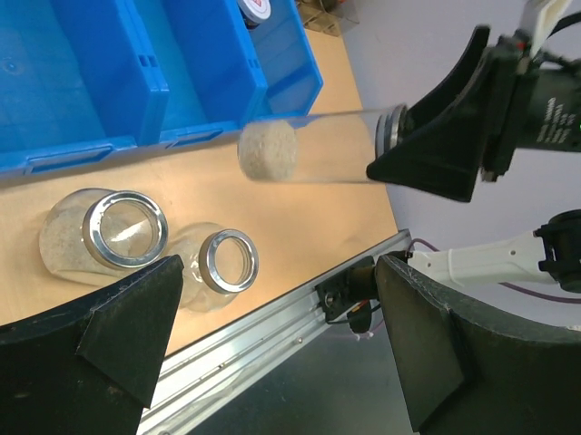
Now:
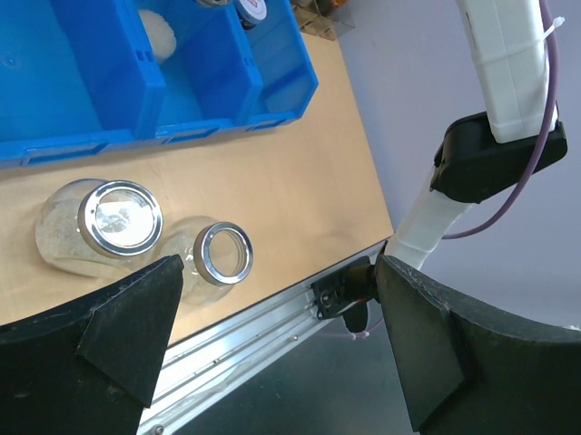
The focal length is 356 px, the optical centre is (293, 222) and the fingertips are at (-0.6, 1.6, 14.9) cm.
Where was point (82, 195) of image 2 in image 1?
[86, 204]
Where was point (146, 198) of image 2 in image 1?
[151, 207]
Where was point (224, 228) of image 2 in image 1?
[230, 236]
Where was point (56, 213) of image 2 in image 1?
[60, 222]
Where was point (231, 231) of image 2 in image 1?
[237, 238]
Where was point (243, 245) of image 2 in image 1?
[249, 252]
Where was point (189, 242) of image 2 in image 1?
[194, 248]
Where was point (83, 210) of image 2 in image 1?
[87, 222]
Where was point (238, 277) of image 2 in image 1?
[243, 285]
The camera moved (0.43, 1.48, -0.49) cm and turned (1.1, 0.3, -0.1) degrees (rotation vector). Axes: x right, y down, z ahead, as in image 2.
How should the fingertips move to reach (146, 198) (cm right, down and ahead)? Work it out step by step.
Match in image 1: (151, 207)
Lens distortion: small
Corrected for the turn = (151, 207) rotated by (-1.1, -0.3, 0.1) degrees = (149, 214)
Parallax in y = 214 − 198 = 16 px
Pixels from centre = 214 − 222 = -8 px
Depth = (focal length × move down − pixels from centre × move ahead) ÷ parallax = (356 × 1.48 − (-8) × (-0.49)) ÷ 16 = (526.88 − 3.92) ÷ 16 = 522.96 ÷ 16 = 32.7 cm
Right of the camera = (x − centre x) × depth ÷ focal length = (146 − 293) × 32.7 ÷ 356 = -13.5 cm
Down from the camera = (y − centre y) × depth ÷ focal length = (198 − 222) × 32.7 ÷ 356 = -2.2 cm
From the fingertips = (right, down, depth) − fingertips = (-13.5, -2.2, 32.7) − (-0.6, 1.6, 14.9) = (-12.9, -3.8, 17.8) cm
If I closed now, would that point be between the fingertips? no
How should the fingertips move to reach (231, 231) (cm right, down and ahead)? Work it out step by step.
Match in image 1: (237, 238)
Lens distortion: small
Corrected for the turn = (237, 238) rotated by (-1.1, -0.3, 0.1) degrees = (235, 245)
Parallax in y = 245 − 231 = 14 px
Pixels from centre = 245 − 222 = 23 px
Depth = (focal length × move down − pixels from centre × move ahead) ÷ parallax = (356 × 1.48 − 23 × (-0.49)) ÷ 14 = (526.88 − (-11.27)) ÷ 14 = 538.15 ÷ 14 = 38.4 cm
Right of the camera = (x − centre x) × depth ÷ focal length = (231 − 293) × 38.4 ÷ 356 = -6.7 cm
Down from the camera = (y − centre y) × depth ÷ focal length = (231 − 222) × 38.4 ÷ 356 = 1.0 cm
From the fingertips = (right, down, depth) − fingertips = (-6.7, 1.0, 38.4) − (-0.6, 1.6, 14.9) = (-6.1, -0.6, 23.5) cm
If I closed now, would that point be between the fingertips? no
